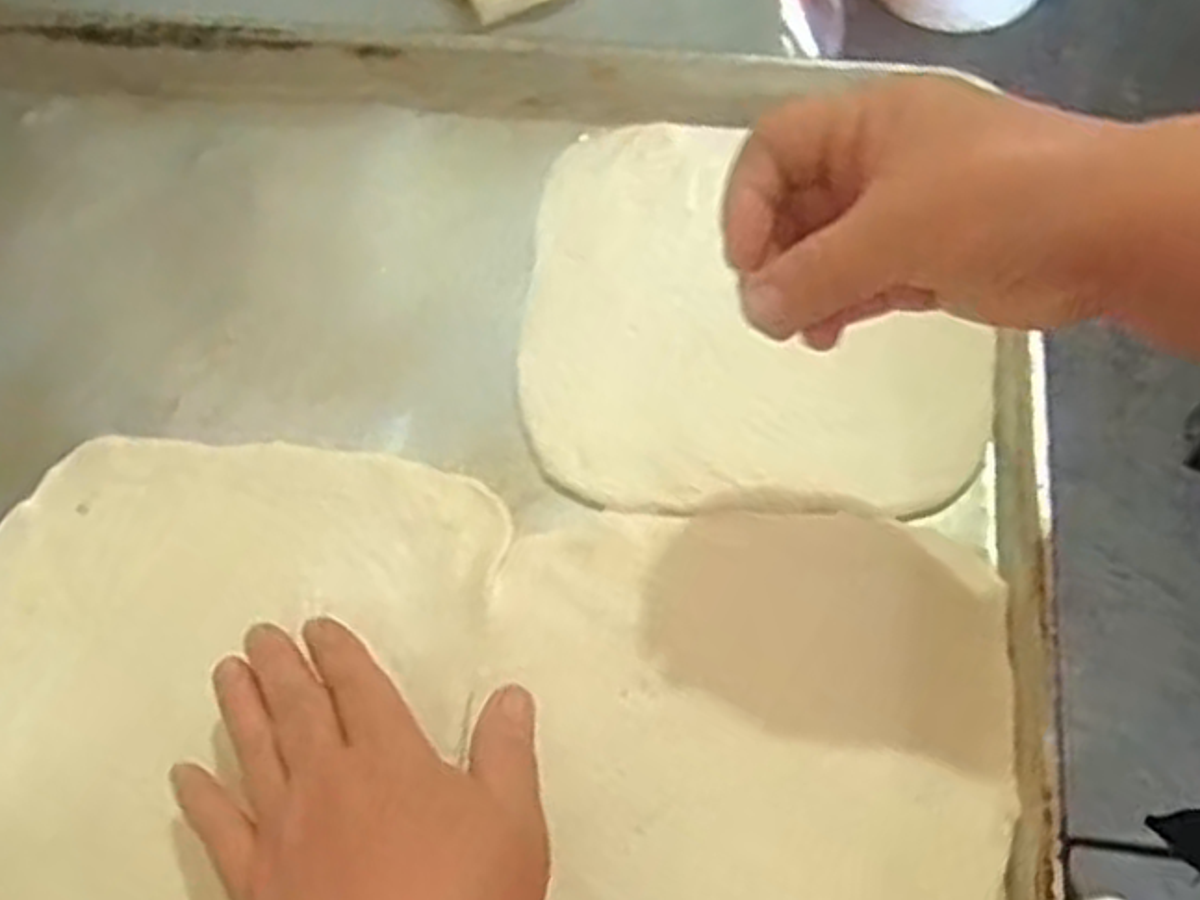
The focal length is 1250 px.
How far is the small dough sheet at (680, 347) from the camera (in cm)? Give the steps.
Endpoints: (520, 332), (995, 335)
Physical span ≈ 19.3 cm
Apparent span = √((995 - 520)² + (335 - 332)²) = 475 px
Depth = focal length · physical span / apparent span = 1250 · 19.3 / 475 = 50.8 cm
